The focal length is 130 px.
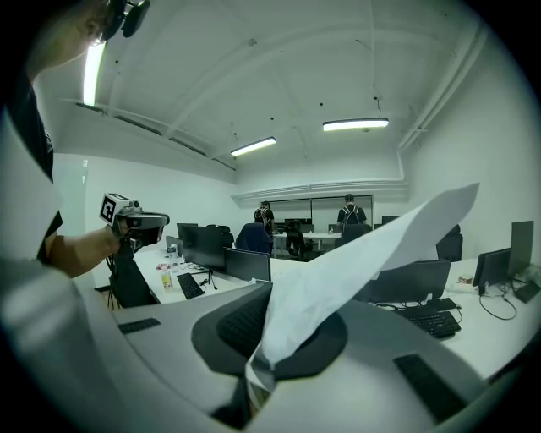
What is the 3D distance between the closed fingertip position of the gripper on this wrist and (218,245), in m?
0.897

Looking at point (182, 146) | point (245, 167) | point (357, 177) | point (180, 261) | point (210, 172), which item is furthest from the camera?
point (245, 167)

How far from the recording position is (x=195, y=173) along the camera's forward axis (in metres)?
3.110

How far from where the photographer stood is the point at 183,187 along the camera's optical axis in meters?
2.773

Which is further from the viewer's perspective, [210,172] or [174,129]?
[210,172]

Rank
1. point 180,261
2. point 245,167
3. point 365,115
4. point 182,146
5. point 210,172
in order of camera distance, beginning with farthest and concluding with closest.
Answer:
point 245,167 → point 210,172 → point 182,146 → point 365,115 → point 180,261

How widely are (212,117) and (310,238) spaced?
3.743 meters

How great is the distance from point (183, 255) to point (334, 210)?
3748 mm

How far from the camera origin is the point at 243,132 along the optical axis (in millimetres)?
2818

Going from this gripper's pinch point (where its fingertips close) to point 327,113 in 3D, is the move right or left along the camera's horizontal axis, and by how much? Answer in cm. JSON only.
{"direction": "right", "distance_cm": 117.2}

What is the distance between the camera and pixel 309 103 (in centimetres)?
196.3

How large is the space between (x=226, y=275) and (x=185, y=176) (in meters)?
3.017

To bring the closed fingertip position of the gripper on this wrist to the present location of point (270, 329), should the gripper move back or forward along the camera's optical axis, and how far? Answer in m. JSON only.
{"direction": "back", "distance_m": 0.018}

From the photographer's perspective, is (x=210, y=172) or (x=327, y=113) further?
(x=210, y=172)

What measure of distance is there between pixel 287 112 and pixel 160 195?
330.2 cm

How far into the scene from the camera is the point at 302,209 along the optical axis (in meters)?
4.024

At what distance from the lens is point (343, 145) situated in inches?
123.19

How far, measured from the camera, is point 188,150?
2.834 m

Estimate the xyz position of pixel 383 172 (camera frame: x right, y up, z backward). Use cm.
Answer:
(303.8, 130.8, -278.0)

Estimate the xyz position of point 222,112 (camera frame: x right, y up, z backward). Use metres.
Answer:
(-1.062, 2.247, -2.114)

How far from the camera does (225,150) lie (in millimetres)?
3243

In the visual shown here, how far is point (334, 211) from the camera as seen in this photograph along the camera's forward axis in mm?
3573

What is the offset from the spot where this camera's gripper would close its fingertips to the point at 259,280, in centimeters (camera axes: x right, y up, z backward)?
(-10.2, -41.0, -80.6)

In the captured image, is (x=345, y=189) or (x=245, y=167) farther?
(x=245, y=167)

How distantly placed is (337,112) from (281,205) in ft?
10.070

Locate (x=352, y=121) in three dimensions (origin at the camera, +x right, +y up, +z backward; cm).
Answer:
(135.7, 167.6, -166.1)

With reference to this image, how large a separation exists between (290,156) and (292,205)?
60.90 inches
